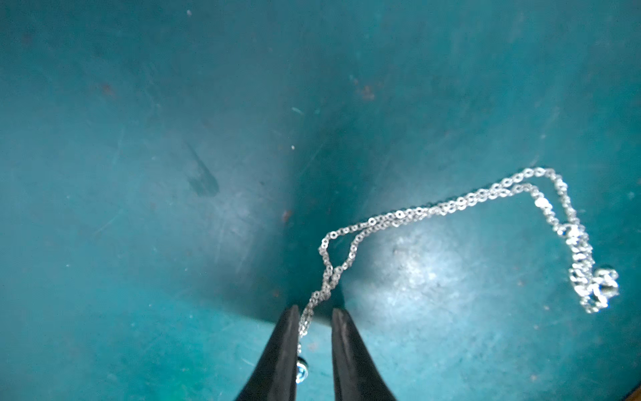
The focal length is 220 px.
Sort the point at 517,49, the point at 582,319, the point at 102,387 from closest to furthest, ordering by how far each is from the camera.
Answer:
the point at 517,49
the point at 582,319
the point at 102,387

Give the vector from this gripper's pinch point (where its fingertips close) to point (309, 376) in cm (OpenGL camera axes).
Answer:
(-0.4, -3.2, -1.2)

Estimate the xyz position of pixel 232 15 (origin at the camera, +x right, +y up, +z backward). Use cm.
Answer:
(-2.4, 4.7, -6.3)

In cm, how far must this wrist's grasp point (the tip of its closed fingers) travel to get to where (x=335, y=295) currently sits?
1.5

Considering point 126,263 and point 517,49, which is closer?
point 517,49

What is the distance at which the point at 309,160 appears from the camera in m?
0.07

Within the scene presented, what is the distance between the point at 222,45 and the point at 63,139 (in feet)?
0.22

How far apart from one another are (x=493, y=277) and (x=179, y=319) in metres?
0.13

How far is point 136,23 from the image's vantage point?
65 millimetres

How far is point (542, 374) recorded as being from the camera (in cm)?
9.8

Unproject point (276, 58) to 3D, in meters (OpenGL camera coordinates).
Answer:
(-0.012, 0.037, -0.066)

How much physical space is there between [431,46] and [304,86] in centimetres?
3.7

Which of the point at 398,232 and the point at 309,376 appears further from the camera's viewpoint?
the point at 309,376

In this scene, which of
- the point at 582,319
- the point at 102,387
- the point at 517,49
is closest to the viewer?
the point at 517,49

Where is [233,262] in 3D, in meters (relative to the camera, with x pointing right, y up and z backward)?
(-0.033, -0.025, -0.089)

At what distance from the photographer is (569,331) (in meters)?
0.09

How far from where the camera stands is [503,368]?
0.320 ft

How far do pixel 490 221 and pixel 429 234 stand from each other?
2.0 centimetres

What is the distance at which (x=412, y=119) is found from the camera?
0.07m

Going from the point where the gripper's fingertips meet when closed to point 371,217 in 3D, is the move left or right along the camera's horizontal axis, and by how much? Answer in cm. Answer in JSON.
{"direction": "right", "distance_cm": 1.9}

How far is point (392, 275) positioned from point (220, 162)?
74mm

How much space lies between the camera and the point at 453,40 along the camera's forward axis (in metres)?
0.06

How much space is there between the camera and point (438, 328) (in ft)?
0.30

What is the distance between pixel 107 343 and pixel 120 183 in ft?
0.27

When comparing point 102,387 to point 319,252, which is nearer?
point 319,252

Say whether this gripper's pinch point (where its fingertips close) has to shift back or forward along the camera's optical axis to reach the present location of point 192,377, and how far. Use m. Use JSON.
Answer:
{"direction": "forward", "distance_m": 0.018}

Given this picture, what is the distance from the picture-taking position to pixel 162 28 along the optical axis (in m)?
0.07
